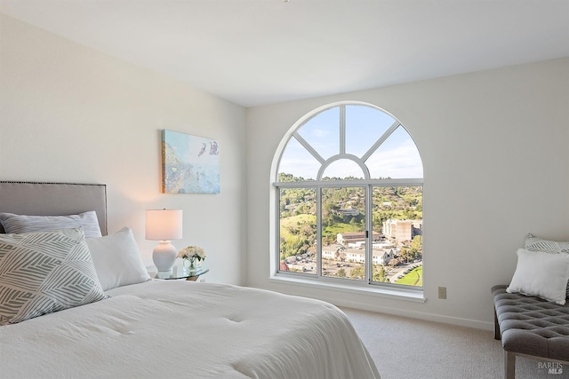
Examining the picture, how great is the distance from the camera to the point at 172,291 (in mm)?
1987

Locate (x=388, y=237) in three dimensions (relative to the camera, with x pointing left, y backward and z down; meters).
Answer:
(-1.21, -3.97, 0.56)

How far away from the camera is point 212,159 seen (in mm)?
4020

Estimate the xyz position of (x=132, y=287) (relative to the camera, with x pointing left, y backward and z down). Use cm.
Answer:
(96, -216, 61)

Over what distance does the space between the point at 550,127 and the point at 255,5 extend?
109 inches

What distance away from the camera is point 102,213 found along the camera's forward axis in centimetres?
282

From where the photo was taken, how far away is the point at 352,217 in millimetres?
4195

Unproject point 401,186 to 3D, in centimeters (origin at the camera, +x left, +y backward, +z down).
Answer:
(-133, -390, -3)

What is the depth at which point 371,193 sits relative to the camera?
4074mm

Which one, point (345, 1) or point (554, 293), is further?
point (554, 293)

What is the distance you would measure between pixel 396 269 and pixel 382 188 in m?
0.94

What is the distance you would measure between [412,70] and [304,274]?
2734mm

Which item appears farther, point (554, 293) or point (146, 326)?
point (554, 293)

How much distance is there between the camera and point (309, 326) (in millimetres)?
1524

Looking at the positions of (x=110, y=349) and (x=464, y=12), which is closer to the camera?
(x=110, y=349)

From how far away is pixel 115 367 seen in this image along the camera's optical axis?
43.4 inches

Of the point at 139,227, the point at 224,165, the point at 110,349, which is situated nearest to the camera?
the point at 110,349

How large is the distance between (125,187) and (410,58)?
279cm

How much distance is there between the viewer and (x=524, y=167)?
3.16 m

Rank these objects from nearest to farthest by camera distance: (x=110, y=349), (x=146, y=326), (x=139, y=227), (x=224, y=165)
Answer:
(x=110, y=349), (x=146, y=326), (x=139, y=227), (x=224, y=165)

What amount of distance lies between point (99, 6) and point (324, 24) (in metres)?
1.50

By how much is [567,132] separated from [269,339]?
10.6 feet

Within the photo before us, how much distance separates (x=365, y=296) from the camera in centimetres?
386
